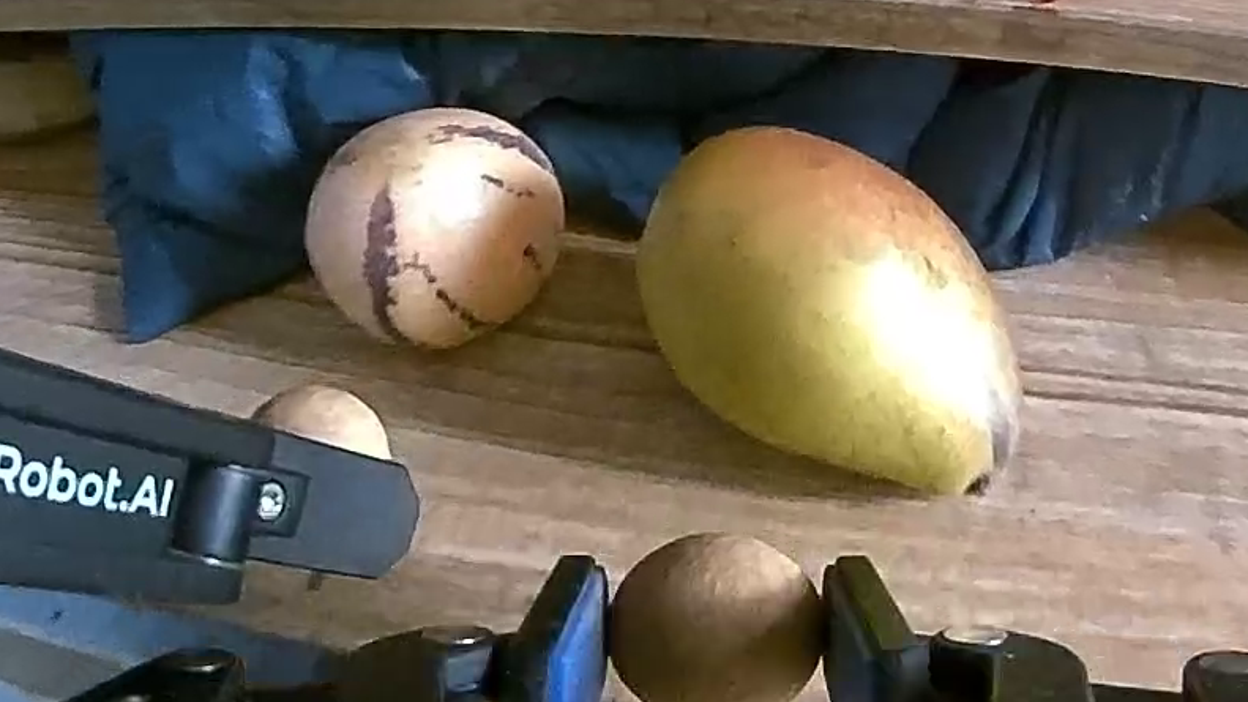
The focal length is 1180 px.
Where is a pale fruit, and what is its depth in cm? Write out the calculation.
Pixel: (819, 303)
Edge pixels: (641, 240), (1015, 365)
Size in the image = sqrt((1015 - 641)^2 + (365 - 240)^2) = 394 px
True size: about 6.5 cm
Depth = focal length * true size / size in the image = 1180 * 6.5 / 394 = 19.5 cm
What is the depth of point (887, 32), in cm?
19.4
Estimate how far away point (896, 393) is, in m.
0.182
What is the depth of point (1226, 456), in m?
0.201
